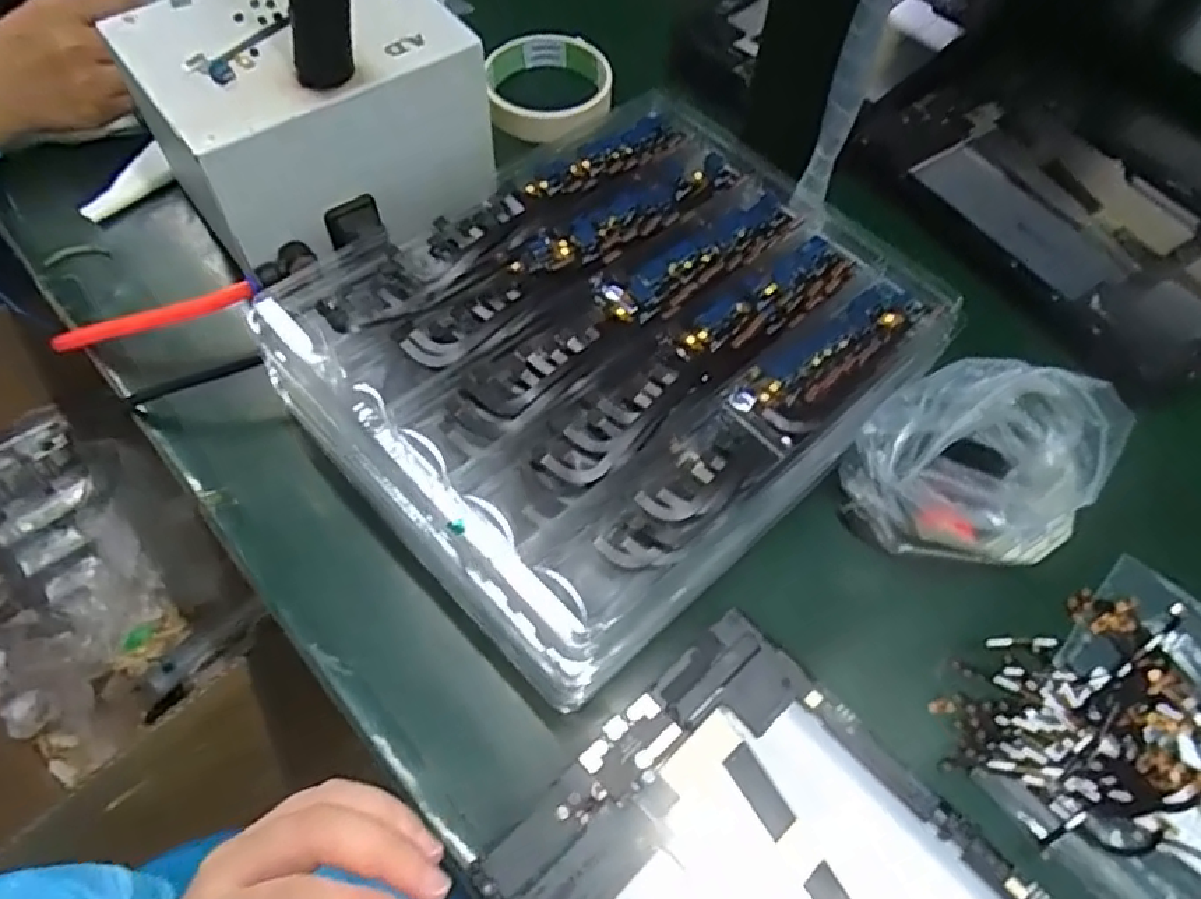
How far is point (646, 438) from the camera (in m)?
0.37
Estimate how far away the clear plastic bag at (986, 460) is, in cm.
38.6
